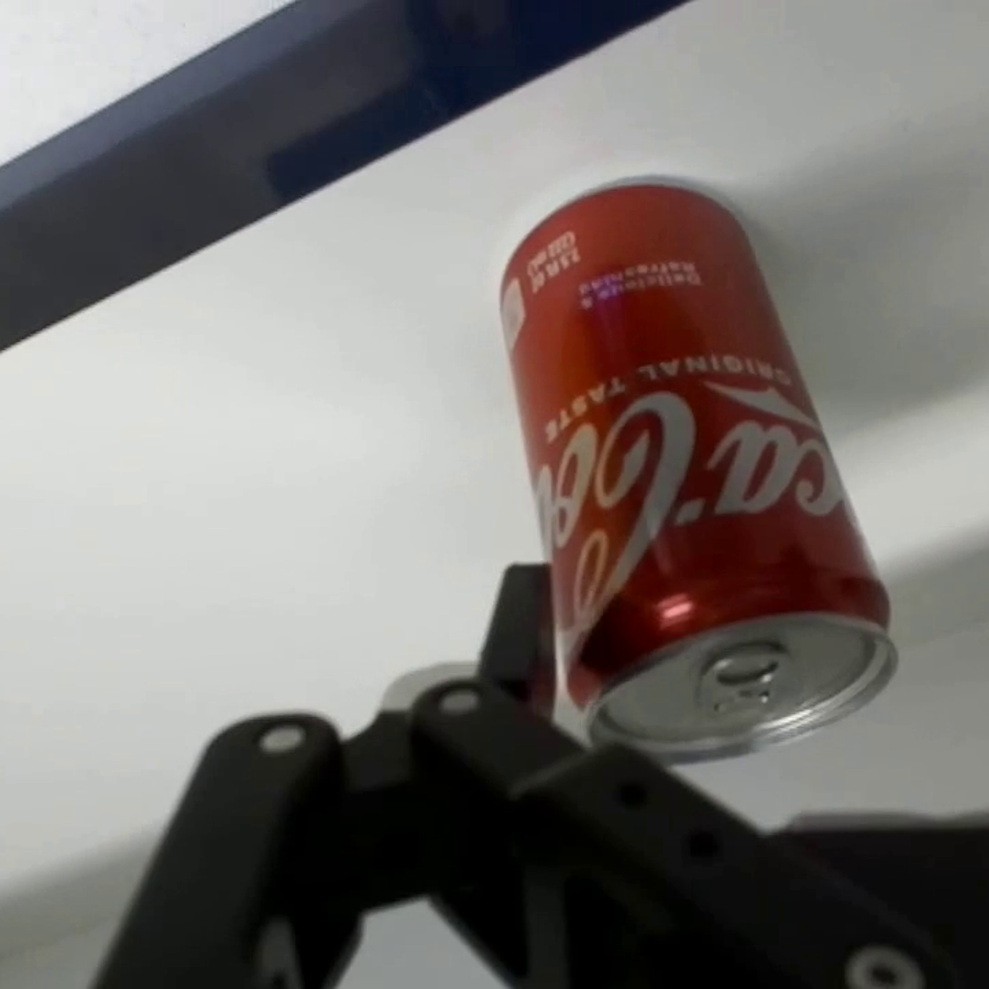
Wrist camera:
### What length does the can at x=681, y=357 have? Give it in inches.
4.5 inches.

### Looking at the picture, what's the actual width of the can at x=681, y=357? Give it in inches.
It's about 2.2 inches across.

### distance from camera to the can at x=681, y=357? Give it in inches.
Roughly 7.2 inches.

